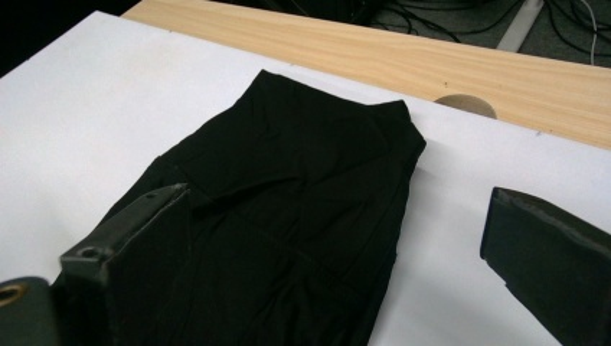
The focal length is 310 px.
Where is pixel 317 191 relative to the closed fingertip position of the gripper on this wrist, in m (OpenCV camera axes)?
(-0.001, 0.004, 0.076)

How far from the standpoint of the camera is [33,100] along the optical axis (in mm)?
377

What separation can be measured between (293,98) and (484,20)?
4.534 feet

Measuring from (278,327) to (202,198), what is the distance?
0.09 m

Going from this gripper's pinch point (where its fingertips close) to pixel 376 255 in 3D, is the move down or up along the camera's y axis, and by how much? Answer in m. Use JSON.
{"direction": "down", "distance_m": 0.036}

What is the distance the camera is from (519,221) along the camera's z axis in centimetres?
7.7

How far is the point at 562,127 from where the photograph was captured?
0.702 feet

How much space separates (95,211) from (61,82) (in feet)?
0.80

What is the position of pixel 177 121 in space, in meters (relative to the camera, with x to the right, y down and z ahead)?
(-0.116, -0.046, 0.284)

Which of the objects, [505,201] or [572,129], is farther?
[572,129]

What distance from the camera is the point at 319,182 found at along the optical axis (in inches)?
7.71

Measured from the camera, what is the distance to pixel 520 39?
44.38 inches

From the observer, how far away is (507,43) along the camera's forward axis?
3.700 ft

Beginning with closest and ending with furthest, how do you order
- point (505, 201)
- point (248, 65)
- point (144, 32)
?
point (505, 201), point (248, 65), point (144, 32)

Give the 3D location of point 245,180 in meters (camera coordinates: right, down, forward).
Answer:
(-0.039, 0.005, 0.205)

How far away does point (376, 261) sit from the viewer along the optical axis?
0.520 ft

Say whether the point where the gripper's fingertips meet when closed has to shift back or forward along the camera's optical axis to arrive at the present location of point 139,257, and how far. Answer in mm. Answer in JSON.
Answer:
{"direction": "back", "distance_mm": 54}

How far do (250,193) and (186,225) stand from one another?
4.87 inches

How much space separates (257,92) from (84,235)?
0.17m

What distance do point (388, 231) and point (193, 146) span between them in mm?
153

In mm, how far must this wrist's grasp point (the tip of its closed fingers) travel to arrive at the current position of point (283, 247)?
68

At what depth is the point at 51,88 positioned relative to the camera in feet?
1.26

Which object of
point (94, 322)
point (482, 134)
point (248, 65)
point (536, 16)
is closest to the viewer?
point (94, 322)

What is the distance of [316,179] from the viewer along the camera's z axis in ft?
0.65

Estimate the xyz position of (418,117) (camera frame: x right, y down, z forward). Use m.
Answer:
(0.080, -0.039, 0.221)

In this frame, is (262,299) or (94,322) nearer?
(94,322)

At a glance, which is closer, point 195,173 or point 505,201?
point 505,201
